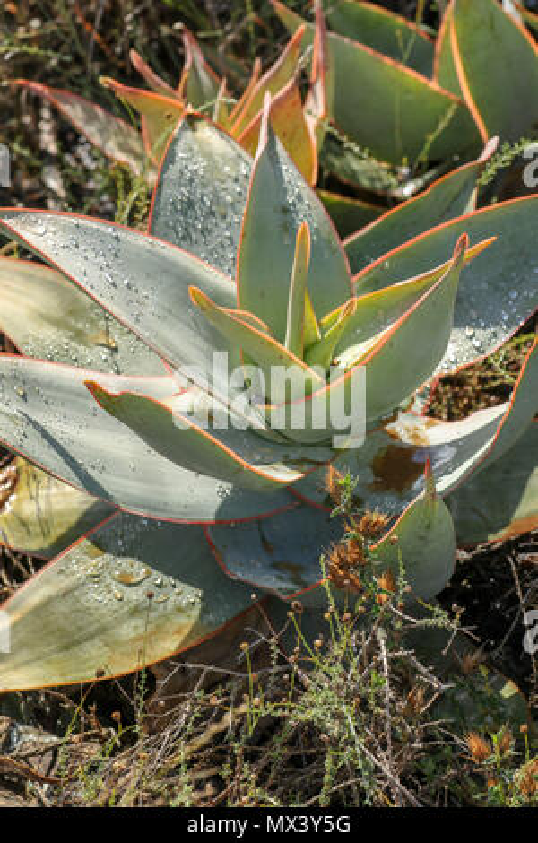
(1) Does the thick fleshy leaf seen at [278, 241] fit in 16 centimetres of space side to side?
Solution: Yes
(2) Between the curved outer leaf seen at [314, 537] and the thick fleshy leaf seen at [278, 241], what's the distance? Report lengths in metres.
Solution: It's about 0.277 metres.
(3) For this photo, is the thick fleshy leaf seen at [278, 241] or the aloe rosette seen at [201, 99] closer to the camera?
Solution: Going with the thick fleshy leaf.
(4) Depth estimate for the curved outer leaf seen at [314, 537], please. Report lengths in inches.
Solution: Its depth is about 50.9 inches.
